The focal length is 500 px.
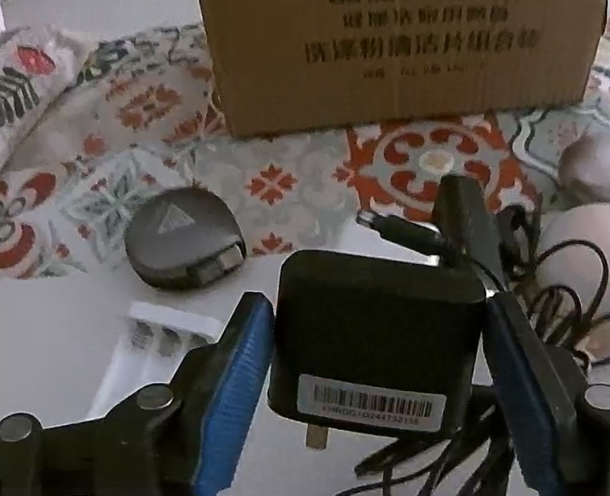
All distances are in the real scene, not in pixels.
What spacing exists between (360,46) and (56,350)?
0.722ft

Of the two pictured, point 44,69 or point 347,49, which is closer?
point 347,49

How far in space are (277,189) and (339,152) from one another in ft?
0.142

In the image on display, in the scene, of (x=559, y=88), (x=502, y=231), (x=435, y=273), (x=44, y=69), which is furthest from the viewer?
(x=44, y=69)

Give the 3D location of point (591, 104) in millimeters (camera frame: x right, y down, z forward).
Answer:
(190, -92, 281)

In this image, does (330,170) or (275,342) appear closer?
(275,342)

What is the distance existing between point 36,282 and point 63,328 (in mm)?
40

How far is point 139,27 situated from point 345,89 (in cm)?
29.3

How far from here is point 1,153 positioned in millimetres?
294

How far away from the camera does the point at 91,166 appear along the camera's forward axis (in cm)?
30.3

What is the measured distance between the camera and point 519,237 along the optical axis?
21.6 centimetres

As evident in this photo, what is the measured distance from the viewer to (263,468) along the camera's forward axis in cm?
17.4

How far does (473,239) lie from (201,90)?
0.237 metres

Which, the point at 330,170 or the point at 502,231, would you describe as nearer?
the point at 502,231

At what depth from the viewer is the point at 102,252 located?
9.94 inches

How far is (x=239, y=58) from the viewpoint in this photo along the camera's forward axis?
25.1 cm

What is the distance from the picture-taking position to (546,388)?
76mm

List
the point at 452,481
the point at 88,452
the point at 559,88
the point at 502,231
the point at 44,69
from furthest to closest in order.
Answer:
the point at 44,69, the point at 559,88, the point at 502,231, the point at 452,481, the point at 88,452

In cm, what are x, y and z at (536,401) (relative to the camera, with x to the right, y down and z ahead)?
(3.8, 2.7, 7.5)

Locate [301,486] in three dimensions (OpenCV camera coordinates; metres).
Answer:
(-0.004, 0.087, 0.167)

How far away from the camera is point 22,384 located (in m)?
0.205

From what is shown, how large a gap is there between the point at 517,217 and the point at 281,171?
13.0 centimetres

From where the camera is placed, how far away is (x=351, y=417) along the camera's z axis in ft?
0.366
